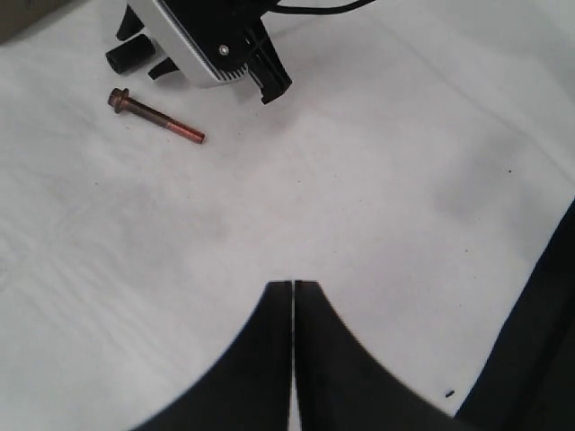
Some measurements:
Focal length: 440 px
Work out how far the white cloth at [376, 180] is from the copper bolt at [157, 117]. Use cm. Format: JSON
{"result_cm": 18.9}

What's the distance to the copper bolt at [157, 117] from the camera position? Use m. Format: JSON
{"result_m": 0.339}

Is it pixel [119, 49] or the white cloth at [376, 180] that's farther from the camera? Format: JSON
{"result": "white cloth at [376, 180]"}

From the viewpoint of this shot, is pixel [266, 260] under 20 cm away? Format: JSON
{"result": false}

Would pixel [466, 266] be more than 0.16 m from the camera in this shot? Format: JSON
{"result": true}

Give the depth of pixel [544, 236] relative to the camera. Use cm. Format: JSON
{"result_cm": 42.1}

